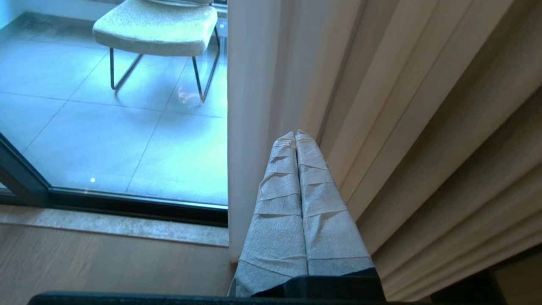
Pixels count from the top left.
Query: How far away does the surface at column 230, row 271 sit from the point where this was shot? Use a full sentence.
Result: Along the camera's viewing axis, the surface at column 230, row 271 is 110.1 cm out.
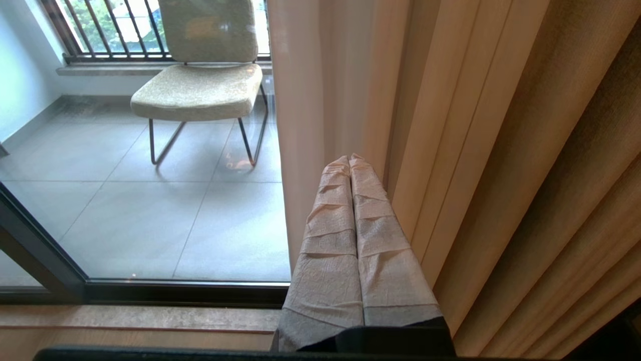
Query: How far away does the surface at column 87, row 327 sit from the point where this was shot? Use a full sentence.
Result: Along the camera's viewing axis, the surface at column 87, row 327 is 111.4 cm out.
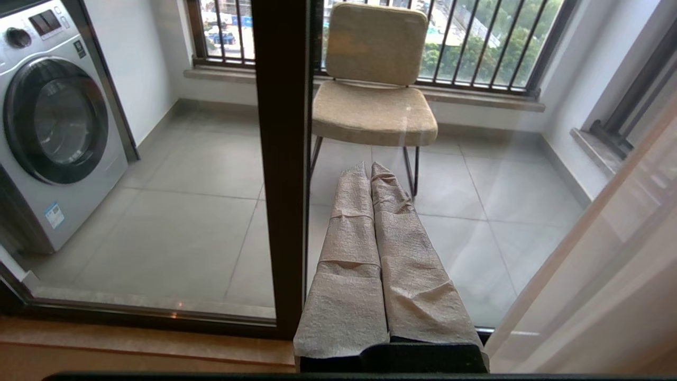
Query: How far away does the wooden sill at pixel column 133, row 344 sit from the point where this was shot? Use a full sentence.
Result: Along the camera's viewing axis, the wooden sill at pixel column 133, row 344 is 108.6 cm out.
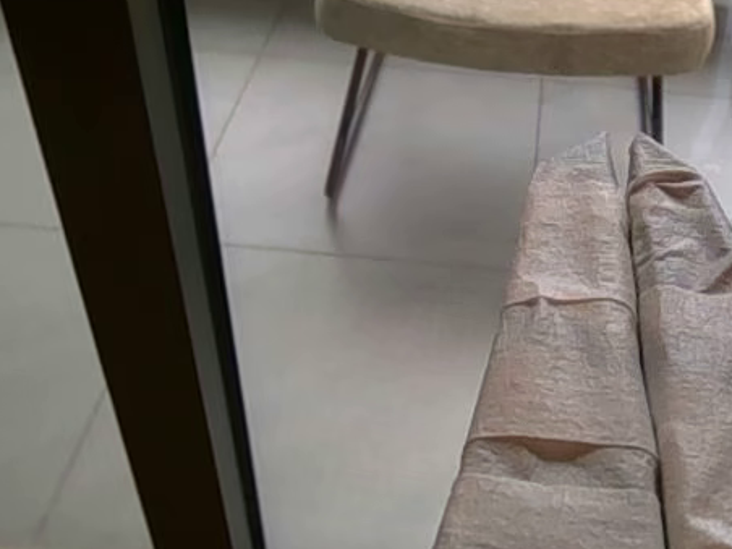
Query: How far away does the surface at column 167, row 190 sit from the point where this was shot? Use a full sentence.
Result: Along the camera's viewing axis, the surface at column 167, row 190 is 76.8 cm out.
